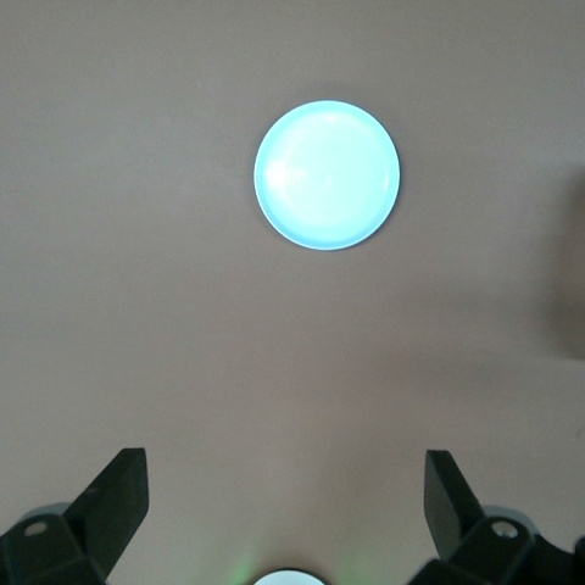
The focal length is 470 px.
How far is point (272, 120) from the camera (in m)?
0.612
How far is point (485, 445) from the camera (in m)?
0.667
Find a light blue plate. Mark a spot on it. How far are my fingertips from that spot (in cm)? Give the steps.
Where the fingertips would meet: at (286, 476), depth ≈ 16.4 cm
Light blue plate: at (327, 161), depth ≈ 61.0 cm
Ahead = object depth - fingertip depth = 61.0 - 16.4 = 44.6 cm
Right of the fingertips ≈ 2.5 cm
Down from the fingertips ≈ -23.8 cm
Total distance = √(ahead² + right² + down²) = √(44.6² + 2.5² + (-23.8)²) = 50.6 cm
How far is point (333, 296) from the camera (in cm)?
64.5
